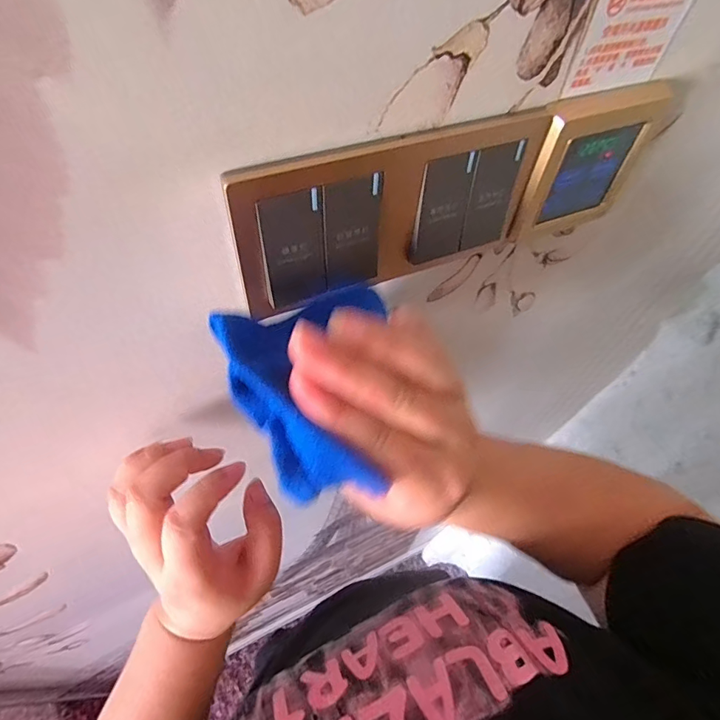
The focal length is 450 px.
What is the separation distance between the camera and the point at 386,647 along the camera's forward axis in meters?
0.257

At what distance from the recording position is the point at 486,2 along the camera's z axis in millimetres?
179

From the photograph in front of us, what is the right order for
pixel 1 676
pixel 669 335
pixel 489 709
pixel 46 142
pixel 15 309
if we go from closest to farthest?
pixel 46 142 < pixel 15 309 < pixel 489 709 < pixel 1 676 < pixel 669 335

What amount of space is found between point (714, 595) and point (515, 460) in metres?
0.156

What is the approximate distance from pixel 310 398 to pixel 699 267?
0.555m

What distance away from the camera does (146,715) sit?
273 millimetres

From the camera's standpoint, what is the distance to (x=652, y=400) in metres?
0.639

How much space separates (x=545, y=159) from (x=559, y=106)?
2.5 cm

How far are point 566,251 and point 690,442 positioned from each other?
39.1 centimetres

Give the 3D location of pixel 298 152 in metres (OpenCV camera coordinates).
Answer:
(-0.026, -0.088, 0.191)

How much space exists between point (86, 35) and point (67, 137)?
32 mm

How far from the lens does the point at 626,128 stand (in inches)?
10.16

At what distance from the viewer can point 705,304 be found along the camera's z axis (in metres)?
0.563

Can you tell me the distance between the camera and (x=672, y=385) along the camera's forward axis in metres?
0.607

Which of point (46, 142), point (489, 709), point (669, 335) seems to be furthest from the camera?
point (669, 335)

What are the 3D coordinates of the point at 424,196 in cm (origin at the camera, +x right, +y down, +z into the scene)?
(3.3, -8.4, 23.1)

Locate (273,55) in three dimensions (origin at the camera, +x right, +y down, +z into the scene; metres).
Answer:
(-0.031, -0.107, 0.159)

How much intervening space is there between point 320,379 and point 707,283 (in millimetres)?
582

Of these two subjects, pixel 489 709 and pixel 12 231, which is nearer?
pixel 12 231

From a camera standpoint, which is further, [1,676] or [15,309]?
[1,676]

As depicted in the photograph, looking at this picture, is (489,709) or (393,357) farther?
(489,709)

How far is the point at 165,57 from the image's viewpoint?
5.66 inches

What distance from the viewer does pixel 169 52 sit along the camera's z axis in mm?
143
